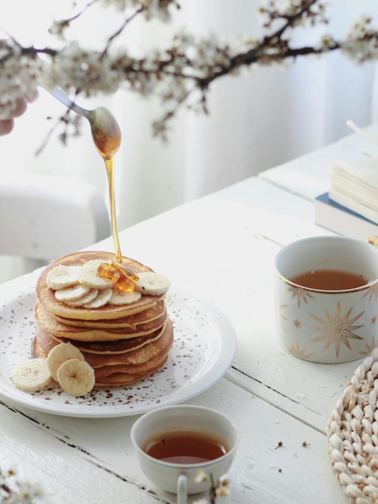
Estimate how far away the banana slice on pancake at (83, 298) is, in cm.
95.1
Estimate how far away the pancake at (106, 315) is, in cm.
94.5
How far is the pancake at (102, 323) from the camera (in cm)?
94.8
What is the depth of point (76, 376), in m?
0.940
